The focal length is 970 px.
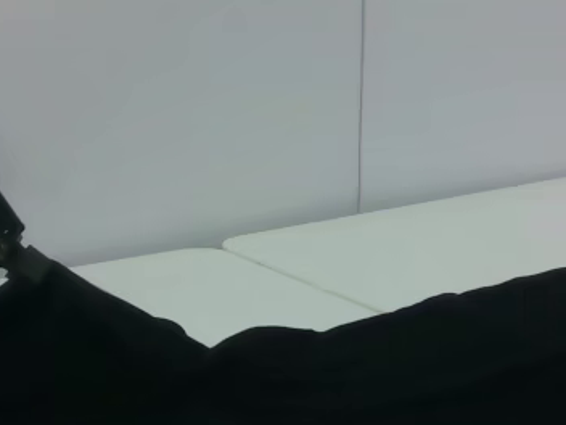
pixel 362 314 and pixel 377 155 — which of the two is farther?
pixel 377 155

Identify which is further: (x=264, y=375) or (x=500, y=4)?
(x=500, y=4)

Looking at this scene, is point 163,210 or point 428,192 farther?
point 428,192

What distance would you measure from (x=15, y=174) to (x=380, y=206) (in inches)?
15.72

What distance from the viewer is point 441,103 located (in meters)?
1.05

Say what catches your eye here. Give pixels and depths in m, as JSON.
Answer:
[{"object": "table", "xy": [418, 234], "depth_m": 0.930}]

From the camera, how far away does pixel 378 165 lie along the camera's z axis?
1.02m

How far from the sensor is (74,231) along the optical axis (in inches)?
33.39

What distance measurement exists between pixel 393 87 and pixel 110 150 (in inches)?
12.39

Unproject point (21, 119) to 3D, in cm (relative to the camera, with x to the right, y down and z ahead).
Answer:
(-21.6, -7.7, 80.0)

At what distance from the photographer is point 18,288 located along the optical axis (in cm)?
61.0

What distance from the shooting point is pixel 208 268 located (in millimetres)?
825

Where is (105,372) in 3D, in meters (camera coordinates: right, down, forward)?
(-0.102, 0.092, 0.552)

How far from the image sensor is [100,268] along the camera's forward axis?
82.9cm

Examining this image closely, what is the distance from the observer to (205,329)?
2.211 ft

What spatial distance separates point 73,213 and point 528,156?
54.8 centimetres

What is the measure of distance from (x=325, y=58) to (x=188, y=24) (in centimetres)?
15.3

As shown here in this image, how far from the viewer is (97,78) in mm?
829
